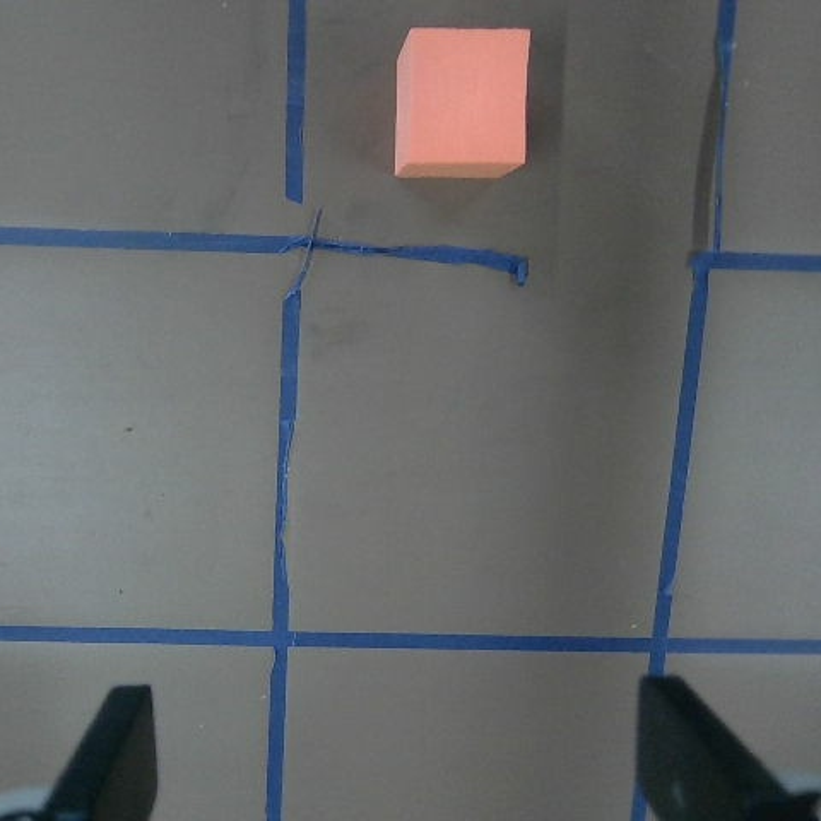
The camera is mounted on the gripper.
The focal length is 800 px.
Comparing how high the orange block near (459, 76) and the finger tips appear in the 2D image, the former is higher.
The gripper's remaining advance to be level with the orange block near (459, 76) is 250 millimetres.
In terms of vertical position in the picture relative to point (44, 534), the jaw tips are further down.
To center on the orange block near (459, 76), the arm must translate right.
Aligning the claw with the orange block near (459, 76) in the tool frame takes 48 millimetres right and 198 millimetres up.
